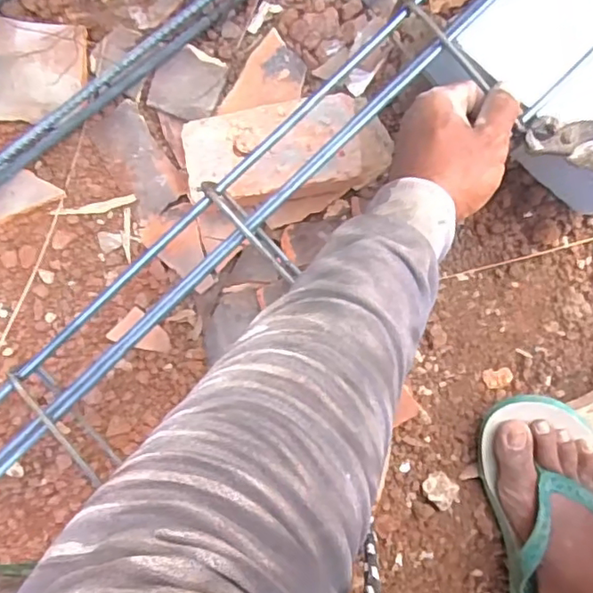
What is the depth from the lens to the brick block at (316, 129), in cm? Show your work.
Opposite edges: (185, 167), (388, 133)
Actual size across the view ≈ 19.5 cm
Apparent size = √((388 - 185)² + (167 - 133)²) = 206 px
Focal length ≈ 590 px
Distance from the camera = focal length · actual size / apparent size = 590 · 19.5 / 206 = 55.8 cm
